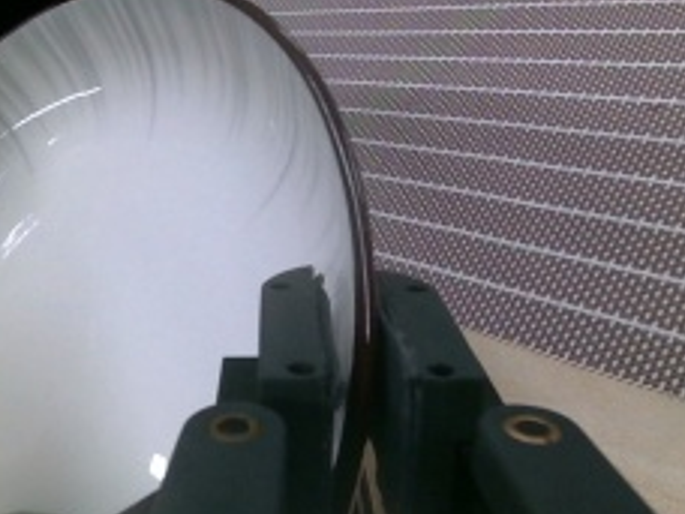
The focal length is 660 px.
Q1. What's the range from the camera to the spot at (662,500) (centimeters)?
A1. ~12.3 cm

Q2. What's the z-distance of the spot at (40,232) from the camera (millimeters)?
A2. ~181 mm

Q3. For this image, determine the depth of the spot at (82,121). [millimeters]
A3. ~172 mm

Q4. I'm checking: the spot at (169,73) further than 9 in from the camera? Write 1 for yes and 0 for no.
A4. 0

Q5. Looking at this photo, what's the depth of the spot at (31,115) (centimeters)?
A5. ~17.5 cm

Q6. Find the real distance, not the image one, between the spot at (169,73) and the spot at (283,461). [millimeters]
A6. ~124 mm

